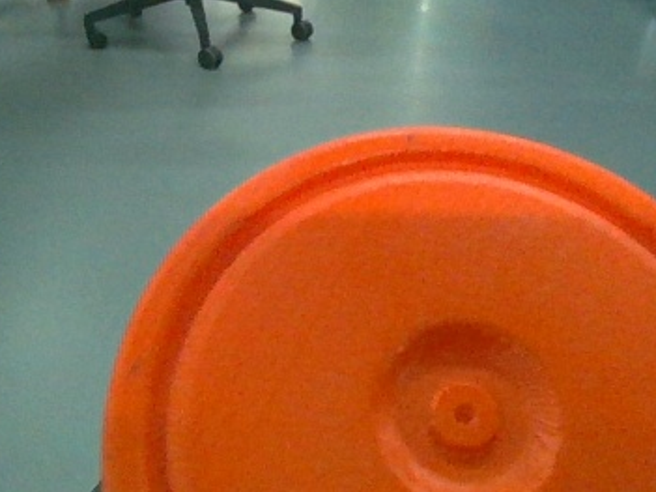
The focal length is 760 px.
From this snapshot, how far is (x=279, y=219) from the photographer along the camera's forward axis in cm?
6.6

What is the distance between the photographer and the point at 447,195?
6.6cm

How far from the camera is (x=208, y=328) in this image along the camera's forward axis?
0.066 m

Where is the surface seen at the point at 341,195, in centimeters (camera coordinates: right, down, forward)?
(0.1, -0.4, 6.7)

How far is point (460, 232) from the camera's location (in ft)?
0.217

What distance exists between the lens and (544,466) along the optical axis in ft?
0.220

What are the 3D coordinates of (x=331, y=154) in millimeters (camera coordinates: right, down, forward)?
(0, -8, 69)

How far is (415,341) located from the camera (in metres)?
0.067

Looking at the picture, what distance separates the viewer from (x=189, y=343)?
0.066 m

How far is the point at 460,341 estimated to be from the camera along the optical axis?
0.067 meters

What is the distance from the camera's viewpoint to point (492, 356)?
6.8 cm

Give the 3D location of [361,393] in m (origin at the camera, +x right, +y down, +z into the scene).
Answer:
(0.003, 0.013, 0.067)
